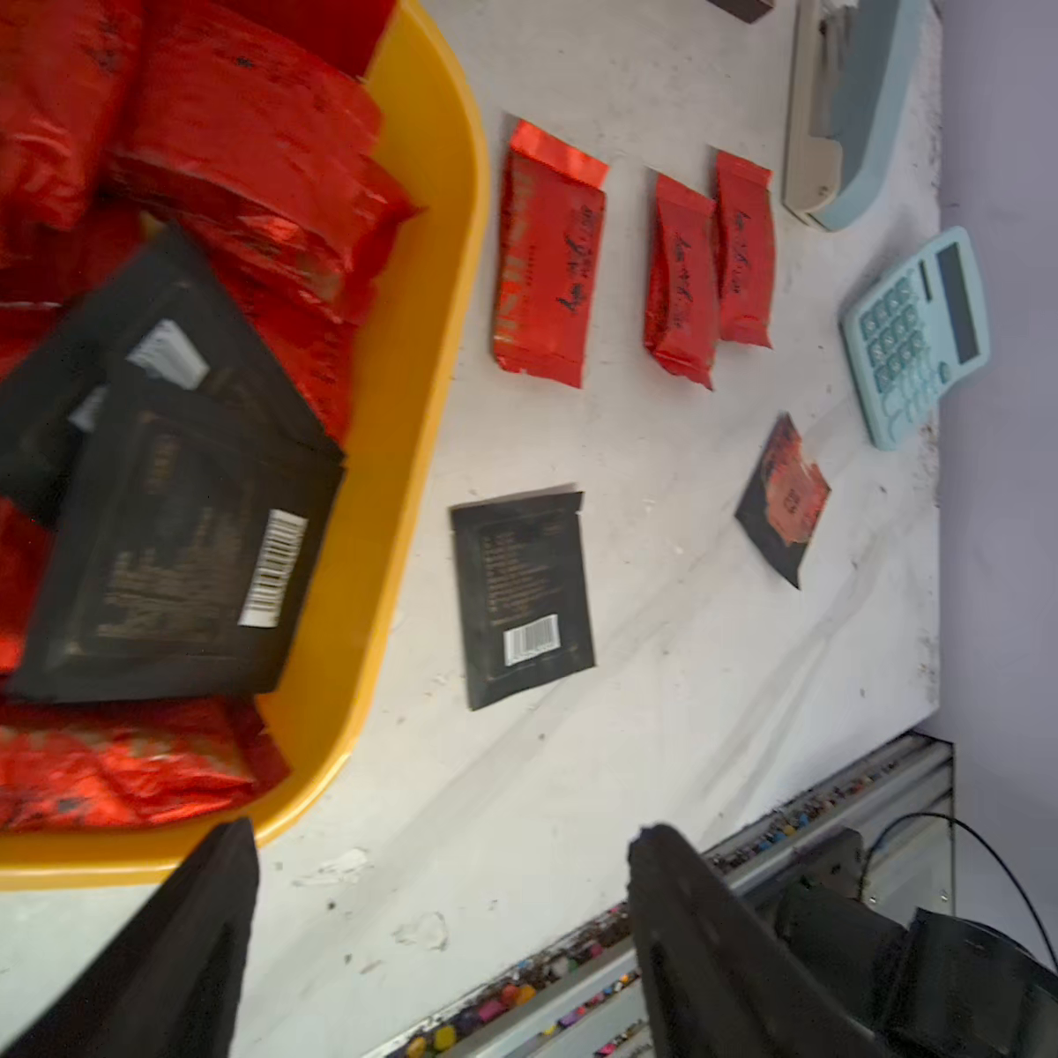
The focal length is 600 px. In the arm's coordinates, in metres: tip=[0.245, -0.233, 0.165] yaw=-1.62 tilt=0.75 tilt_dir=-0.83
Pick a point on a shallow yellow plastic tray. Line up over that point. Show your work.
Shallow yellow plastic tray: pixel (430, 346)
Going straight down, the gripper lands at: (258, 704)
Gap right in the image ≈ 0.046 m
Gap up in the image ≈ 0.107 m
Image right, in the arm's axes = (cos(yaw), sin(yaw)) = (cos(-1.62), sin(-1.62)) = (-0.049, -0.999)
Image up, in the arm's axes = (-sin(yaw), cos(yaw)) = (0.999, -0.049)
Move = gap right × image right + gap up × image up = 0.046 × (-0.049, -0.999) + 0.107 × (0.999, -0.049) = (0.105, -0.051) m
Target = tip + move = (0.245, -0.233) + (0.105, -0.051) = (0.350, -0.284) m
Distance to move = √(0.105² + (-0.051)²) = 0.117 m
Lined up before moving (within 0.02 m)? 0.117 ≥ 0.02, so no
